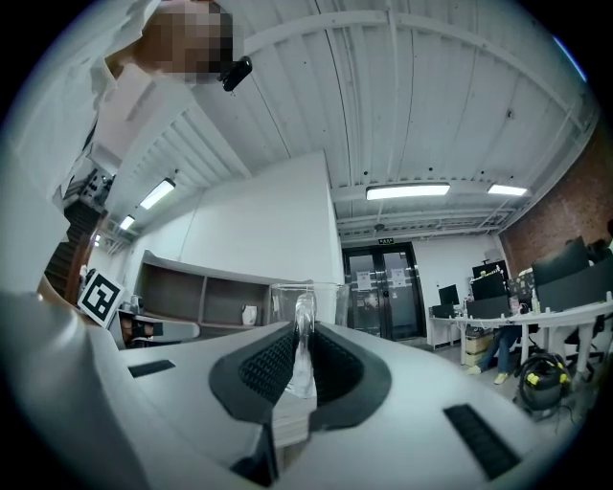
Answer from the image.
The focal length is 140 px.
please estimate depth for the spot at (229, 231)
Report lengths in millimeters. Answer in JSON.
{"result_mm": 1415}
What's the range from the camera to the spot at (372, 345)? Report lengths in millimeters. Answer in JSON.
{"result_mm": 66}
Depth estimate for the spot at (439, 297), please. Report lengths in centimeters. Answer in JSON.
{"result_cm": 257.5}
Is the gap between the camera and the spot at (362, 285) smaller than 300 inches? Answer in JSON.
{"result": true}
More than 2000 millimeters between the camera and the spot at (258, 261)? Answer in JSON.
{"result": false}
